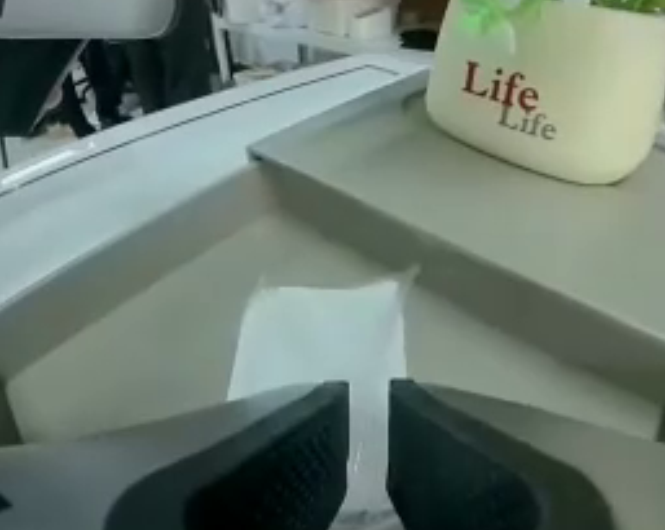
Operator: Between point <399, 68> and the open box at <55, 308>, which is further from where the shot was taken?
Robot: Point <399, 68>.
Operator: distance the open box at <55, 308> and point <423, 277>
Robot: 161 mm.
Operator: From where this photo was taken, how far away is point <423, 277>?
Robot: 160 mm.
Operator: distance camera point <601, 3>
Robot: 113 mm.
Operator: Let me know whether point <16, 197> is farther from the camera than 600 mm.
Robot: No.
